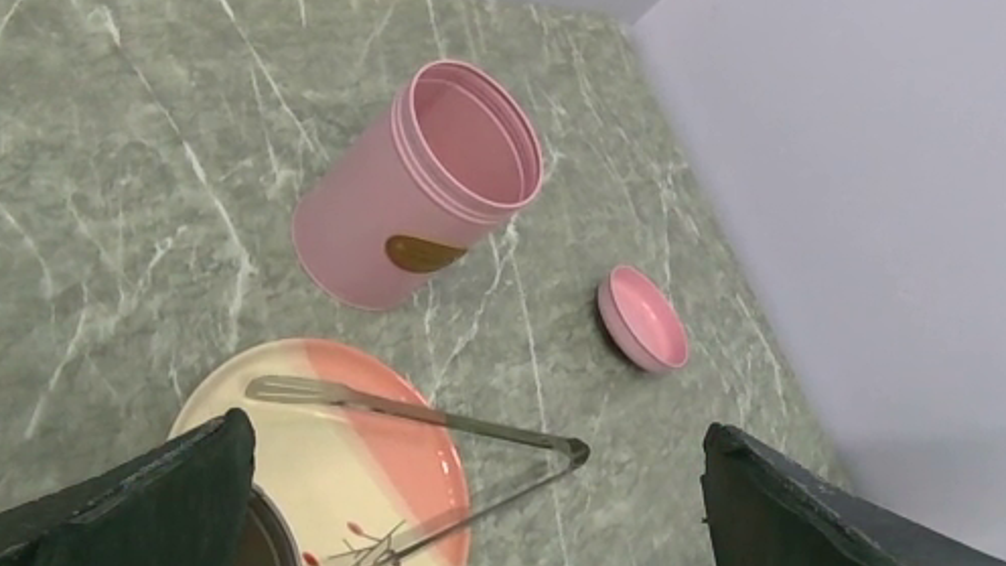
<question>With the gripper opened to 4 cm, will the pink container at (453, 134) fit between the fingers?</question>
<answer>Nope.</answer>
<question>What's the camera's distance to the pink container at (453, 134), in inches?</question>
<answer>21.8 in.</answer>
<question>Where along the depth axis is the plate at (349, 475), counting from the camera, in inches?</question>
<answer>Close to 20.2 in.</answer>
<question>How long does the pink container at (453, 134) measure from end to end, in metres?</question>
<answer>Roughly 0.184 m.</answer>
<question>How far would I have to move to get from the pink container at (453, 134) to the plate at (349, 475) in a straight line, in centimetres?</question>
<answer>They're about 24.3 cm apart.</answer>
